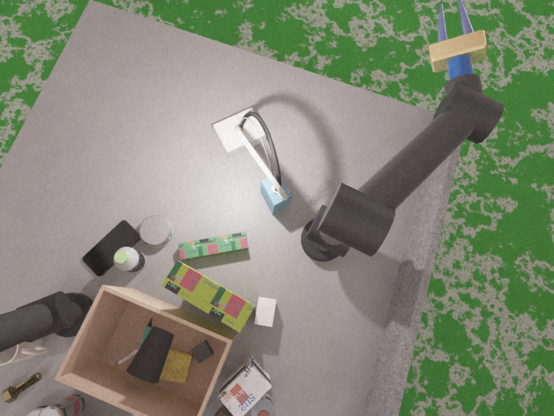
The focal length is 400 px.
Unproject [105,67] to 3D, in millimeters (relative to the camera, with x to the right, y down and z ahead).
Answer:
(-516, -422, 1198)

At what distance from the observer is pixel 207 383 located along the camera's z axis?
1010 millimetres

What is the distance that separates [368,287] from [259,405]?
417mm

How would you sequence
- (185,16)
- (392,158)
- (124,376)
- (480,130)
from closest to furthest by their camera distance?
(392,158), (480,130), (124,376), (185,16)

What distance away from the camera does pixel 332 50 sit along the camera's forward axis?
195.3cm

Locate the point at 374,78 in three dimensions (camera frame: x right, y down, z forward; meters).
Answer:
(0.475, -0.626, 1.930)

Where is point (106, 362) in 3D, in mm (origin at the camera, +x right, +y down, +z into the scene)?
(-432, 390, 1008)

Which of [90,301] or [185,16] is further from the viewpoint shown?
[185,16]

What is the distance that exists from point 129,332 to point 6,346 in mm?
359

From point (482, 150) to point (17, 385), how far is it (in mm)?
1968

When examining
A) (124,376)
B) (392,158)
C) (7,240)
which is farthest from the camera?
(7,240)

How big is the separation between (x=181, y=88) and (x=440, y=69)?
72.2 centimetres

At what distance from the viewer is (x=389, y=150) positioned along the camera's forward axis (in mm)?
1187

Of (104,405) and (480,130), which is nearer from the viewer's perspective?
(480,130)

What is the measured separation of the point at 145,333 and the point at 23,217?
468 millimetres

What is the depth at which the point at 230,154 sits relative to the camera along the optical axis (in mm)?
1136

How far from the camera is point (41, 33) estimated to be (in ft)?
6.193

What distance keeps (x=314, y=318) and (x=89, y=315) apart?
0.549 meters

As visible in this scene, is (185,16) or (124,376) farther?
(185,16)

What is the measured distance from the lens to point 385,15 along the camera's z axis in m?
2.016

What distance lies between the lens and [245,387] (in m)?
0.874

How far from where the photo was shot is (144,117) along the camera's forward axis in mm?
1168

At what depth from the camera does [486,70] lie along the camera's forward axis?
1.975m
